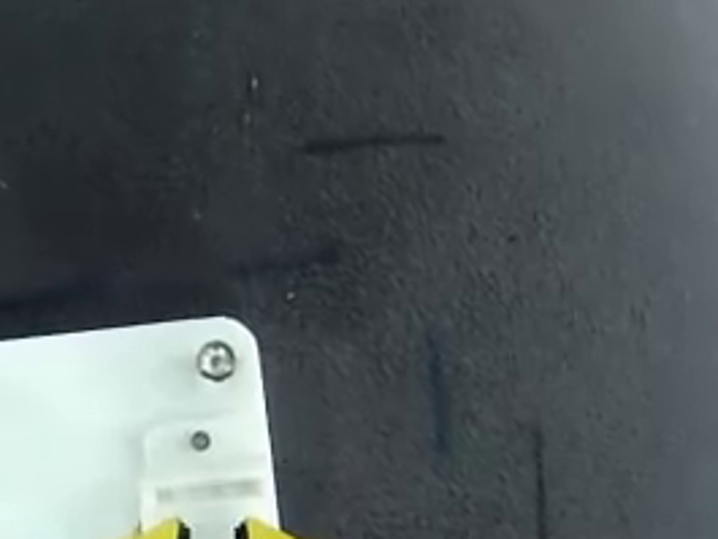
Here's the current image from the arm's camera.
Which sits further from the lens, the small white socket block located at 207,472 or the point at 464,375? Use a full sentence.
Of the two, the point at 464,375 and the small white socket block located at 207,472, the farther is the point at 464,375.
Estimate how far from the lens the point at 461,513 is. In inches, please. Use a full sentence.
The point at 461,513 lies at roughly 6.2 in from the camera.
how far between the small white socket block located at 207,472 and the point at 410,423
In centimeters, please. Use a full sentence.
The small white socket block located at 207,472 and the point at 410,423 sit about 6.4 cm from each other.
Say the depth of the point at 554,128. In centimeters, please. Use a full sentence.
The point at 554,128 sits 18.9 cm from the camera.
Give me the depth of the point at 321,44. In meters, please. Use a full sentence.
The point at 321,44 has a depth from the camera of 0.169 m.
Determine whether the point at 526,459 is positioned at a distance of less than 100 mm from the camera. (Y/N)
N
